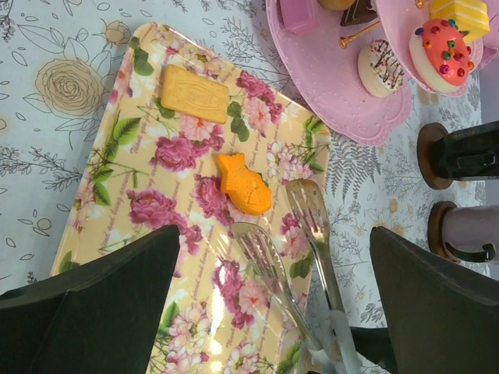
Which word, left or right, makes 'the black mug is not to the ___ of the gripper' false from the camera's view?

right

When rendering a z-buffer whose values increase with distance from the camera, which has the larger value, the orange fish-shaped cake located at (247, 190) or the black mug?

the black mug

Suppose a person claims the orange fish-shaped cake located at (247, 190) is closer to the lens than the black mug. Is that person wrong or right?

right

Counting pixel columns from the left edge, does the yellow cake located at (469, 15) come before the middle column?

no

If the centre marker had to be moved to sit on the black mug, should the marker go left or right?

right

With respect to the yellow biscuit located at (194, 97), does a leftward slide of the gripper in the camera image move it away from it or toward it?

toward it

